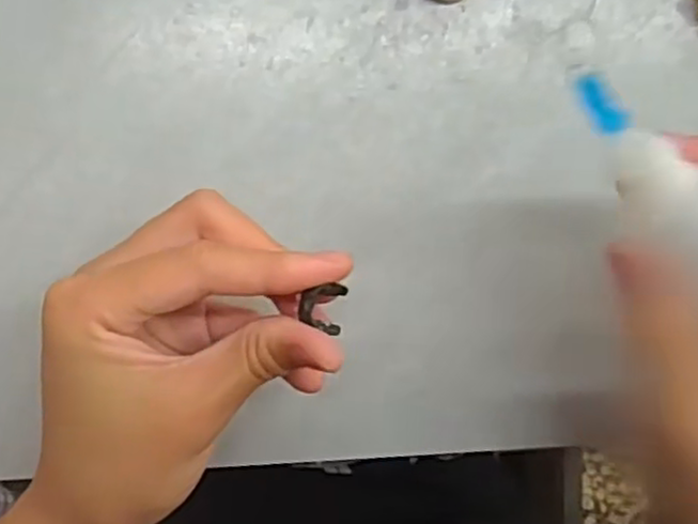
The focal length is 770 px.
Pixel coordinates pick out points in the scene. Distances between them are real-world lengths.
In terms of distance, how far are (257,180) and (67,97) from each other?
7.4 centimetres

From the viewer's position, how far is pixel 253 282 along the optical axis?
8.38 inches

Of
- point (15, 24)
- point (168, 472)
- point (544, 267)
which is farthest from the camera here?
point (544, 267)

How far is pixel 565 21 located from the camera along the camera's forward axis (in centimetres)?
28.8

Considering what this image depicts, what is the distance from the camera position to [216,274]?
0.21 metres

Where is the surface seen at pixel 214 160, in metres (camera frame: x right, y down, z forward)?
(-0.050, -0.037, 0.276)

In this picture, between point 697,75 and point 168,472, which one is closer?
point 168,472

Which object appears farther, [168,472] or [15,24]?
[15,24]

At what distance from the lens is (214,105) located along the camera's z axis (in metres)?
0.27

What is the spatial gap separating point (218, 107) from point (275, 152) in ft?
0.09

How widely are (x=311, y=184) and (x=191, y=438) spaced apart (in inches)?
4.18

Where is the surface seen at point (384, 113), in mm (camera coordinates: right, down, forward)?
(11, -54, 281)

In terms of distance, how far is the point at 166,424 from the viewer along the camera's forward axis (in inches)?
8.61

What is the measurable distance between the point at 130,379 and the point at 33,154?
0.10 metres

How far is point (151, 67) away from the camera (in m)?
0.27

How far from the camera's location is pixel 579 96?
18.9 cm

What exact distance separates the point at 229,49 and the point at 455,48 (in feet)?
0.27

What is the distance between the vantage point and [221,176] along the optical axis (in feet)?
0.91

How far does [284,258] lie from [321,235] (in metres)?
0.07

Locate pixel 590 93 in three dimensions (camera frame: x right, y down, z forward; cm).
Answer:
(5.6, -4.0, 18.9)

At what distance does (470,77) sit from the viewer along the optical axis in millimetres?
285

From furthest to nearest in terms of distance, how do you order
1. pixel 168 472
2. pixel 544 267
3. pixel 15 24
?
1. pixel 544 267
2. pixel 15 24
3. pixel 168 472
